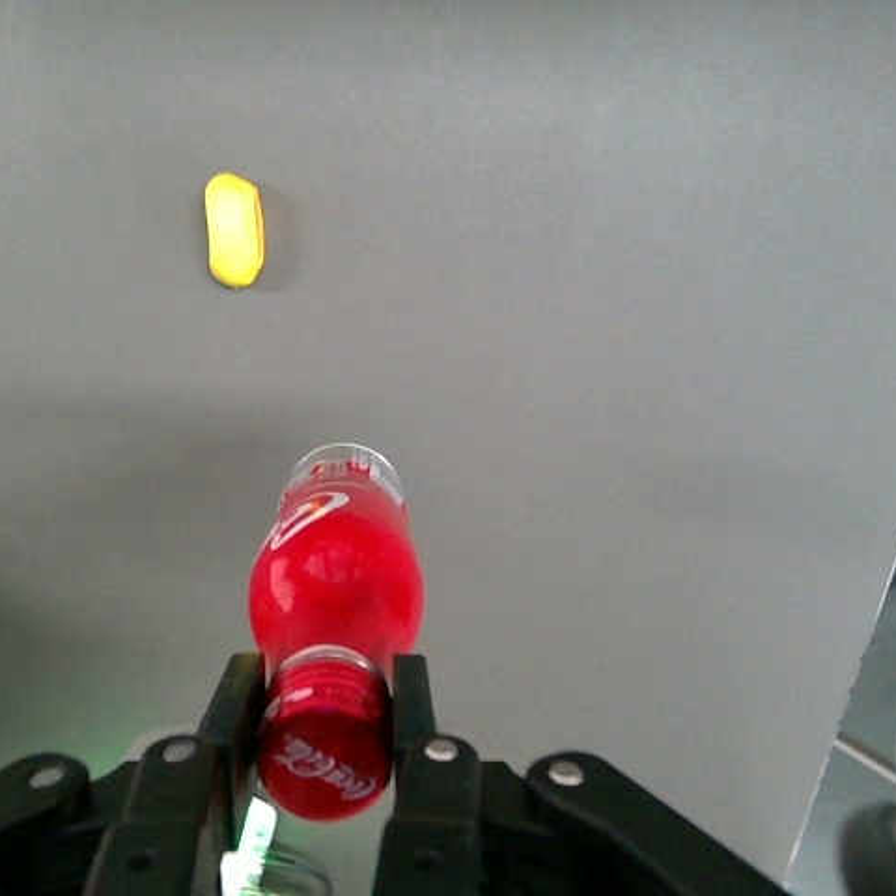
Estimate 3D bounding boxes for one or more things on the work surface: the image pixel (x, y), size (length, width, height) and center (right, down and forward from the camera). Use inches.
yellow object: [236, 241], [3.2, 1.6, 1.7], [-6.3, -6.5, 21.0] in

